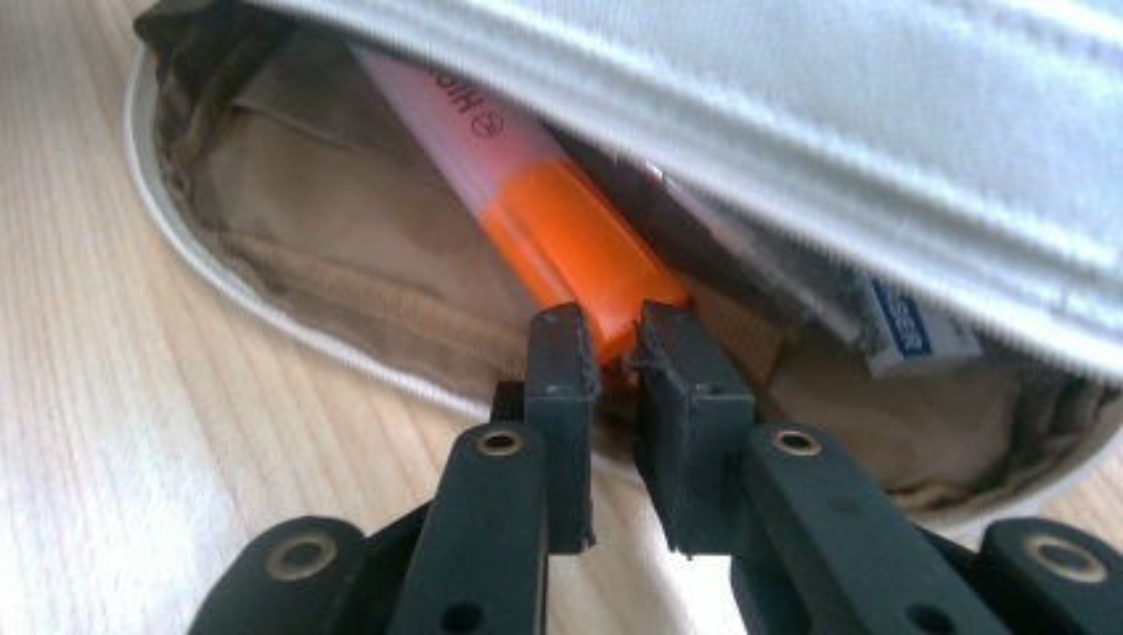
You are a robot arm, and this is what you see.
I'm curious how wide the orange highlighter is. [centimeters] Number only.
2.1
How much distance separates the camera from the orange highlighter? [centimeters] Number only.
9.9
What is the depth value of the pouch? [centimeters] Number only.
6.9
